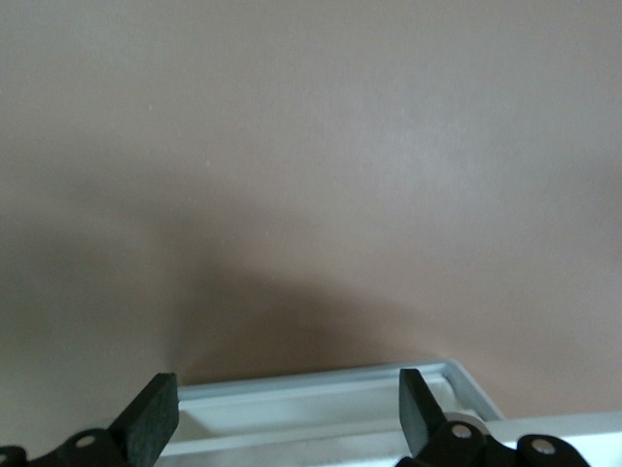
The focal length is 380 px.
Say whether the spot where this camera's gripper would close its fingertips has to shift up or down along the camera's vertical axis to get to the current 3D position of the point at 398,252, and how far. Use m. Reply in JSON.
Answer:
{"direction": "up", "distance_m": 0.049}

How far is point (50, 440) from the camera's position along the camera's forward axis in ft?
1.222

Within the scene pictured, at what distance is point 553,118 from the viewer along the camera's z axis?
0.319 metres

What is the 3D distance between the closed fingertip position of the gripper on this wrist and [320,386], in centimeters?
19.7

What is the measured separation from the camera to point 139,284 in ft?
1.122

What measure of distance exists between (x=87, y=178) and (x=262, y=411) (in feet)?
0.836

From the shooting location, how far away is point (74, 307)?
345mm

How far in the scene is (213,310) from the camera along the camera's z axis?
1.144 feet

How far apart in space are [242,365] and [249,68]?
26.6 cm

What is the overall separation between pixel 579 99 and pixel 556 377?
10.25 inches

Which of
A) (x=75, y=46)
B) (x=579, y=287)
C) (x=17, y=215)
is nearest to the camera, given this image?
(x=75, y=46)

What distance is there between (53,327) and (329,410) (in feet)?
0.877

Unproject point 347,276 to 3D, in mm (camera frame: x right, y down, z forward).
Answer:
(31, 36, 345)

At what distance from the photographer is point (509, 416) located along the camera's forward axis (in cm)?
37.7

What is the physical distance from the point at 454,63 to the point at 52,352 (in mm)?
445

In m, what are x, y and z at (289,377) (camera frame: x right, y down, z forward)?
(-0.024, 0.133, 0.360)

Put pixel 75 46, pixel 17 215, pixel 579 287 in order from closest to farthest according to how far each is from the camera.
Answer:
pixel 75 46 → pixel 17 215 → pixel 579 287

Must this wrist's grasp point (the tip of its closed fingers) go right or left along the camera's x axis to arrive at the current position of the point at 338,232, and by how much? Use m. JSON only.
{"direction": "right", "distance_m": 0.032}

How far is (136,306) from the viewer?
1.137ft

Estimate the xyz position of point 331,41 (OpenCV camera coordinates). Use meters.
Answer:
(0.014, -0.159, 0.303)

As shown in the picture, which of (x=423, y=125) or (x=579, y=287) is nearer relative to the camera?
(x=423, y=125)

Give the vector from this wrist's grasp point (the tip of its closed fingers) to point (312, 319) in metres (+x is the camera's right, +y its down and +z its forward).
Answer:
(0.009, 0.014, 0.188)

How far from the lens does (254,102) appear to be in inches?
12.27

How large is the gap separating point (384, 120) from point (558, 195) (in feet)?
0.560

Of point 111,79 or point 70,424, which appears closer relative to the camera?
point 111,79

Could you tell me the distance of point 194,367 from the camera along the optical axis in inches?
14.18

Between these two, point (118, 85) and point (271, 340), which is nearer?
point (118, 85)
